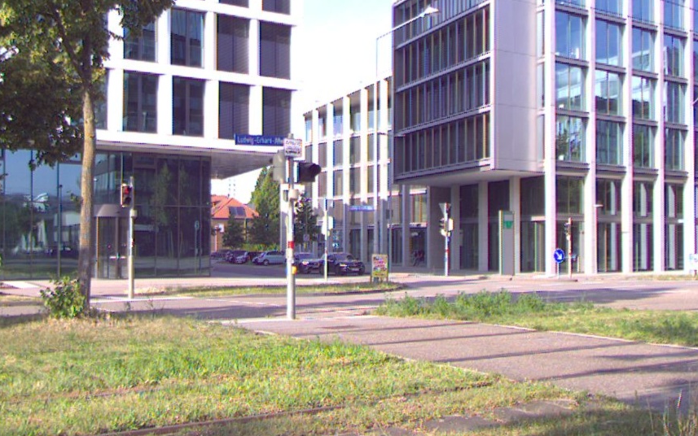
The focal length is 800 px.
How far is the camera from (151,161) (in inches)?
1621

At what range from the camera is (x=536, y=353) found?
9747 millimetres

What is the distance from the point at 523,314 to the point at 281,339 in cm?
553

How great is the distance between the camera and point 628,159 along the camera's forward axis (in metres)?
62.3

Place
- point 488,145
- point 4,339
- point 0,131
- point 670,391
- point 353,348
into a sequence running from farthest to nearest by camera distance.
point 488,145
point 0,131
point 4,339
point 353,348
point 670,391

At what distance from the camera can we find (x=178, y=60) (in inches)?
1581

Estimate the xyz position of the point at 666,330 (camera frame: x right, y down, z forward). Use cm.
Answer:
(442, 153, 1205)

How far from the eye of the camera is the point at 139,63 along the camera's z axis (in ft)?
127

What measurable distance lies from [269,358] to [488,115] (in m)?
47.7

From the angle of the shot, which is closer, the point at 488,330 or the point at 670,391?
the point at 670,391

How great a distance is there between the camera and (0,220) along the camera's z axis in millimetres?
36363

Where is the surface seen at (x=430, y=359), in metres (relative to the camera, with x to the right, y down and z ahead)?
(0.86, 1.47, 8.86)

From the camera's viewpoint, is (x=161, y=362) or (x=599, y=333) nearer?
(x=161, y=362)

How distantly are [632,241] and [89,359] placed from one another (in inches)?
2445

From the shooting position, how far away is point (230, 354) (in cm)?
878

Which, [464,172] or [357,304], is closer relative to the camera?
[357,304]

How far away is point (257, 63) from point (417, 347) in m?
34.9

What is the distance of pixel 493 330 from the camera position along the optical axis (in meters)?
12.2

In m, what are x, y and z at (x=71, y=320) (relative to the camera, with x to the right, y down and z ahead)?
(-4.47, 1.60, 12.43)

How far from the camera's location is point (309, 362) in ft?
28.8

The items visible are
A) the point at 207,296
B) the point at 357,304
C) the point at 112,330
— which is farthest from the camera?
the point at 207,296

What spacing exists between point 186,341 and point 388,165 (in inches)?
2285

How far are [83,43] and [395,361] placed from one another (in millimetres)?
8196
